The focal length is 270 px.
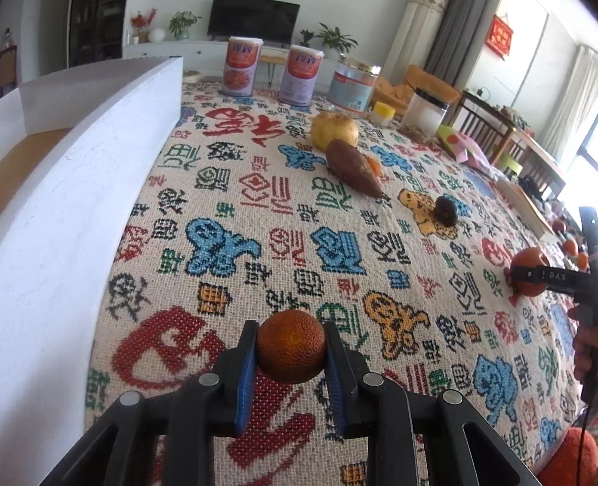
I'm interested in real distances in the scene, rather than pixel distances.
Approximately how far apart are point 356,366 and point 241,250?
134mm

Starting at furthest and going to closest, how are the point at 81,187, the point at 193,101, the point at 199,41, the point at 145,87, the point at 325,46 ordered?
the point at 325,46, the point at 199,41, the point at 193,101, the point at 145,87, the point at 81,187

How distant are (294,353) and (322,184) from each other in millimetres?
220

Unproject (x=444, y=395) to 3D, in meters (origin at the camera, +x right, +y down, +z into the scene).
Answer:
(0.045, 0.045, 0.061)

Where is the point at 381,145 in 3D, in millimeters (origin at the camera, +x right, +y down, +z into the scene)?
(143, -169, 423)

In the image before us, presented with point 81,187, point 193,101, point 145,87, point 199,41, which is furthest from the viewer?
point 199,41

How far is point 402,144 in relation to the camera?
46.8cm

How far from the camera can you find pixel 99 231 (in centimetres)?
13.3

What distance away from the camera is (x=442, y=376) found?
16.1 cm

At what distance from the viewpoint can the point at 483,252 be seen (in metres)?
0.29

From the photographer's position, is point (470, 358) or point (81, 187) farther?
point (470, 358)

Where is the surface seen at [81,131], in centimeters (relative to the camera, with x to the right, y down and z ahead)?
(-11.6, -6.4, 9.8)

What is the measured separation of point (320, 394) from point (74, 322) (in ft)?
0.48

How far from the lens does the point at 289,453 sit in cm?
10.9

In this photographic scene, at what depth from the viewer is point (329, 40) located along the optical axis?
6.940ft

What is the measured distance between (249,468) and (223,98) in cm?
50.5

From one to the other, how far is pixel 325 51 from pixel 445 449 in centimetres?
297.3

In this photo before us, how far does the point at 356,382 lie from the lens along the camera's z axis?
0.243 ft

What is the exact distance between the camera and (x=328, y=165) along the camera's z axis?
0.30 metres

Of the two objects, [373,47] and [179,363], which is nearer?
[179,363]

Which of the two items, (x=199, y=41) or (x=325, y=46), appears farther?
(x=325, y=46)

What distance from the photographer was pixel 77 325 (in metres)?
0.10

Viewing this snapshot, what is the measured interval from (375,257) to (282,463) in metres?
0.18
